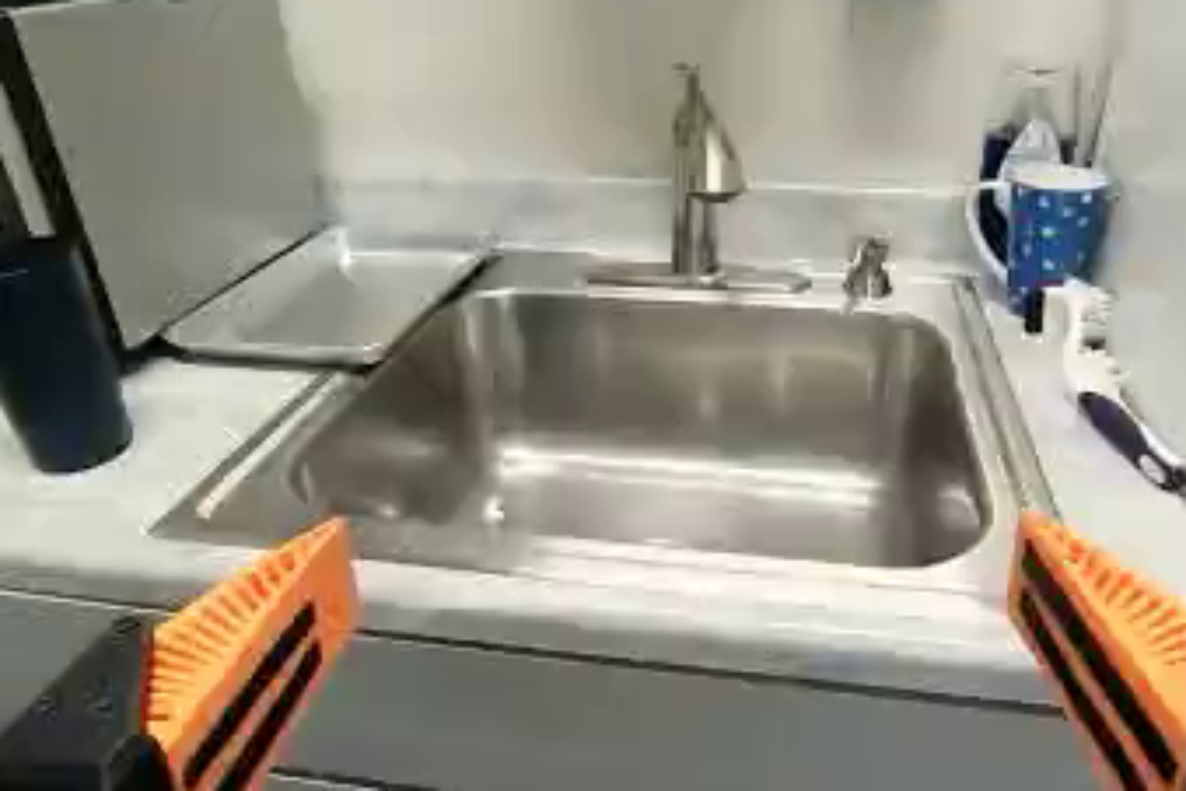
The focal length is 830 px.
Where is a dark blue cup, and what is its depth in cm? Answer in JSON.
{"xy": [43, 351], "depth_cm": 58.3}
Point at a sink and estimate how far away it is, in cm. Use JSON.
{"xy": [634, 428], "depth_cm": 95.5}
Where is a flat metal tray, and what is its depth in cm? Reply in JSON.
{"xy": [330, 299], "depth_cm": 91.9}
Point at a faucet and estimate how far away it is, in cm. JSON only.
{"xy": [708, 173], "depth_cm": 70.7}
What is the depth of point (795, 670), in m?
0.50
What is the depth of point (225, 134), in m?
0.85
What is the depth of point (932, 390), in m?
0.79
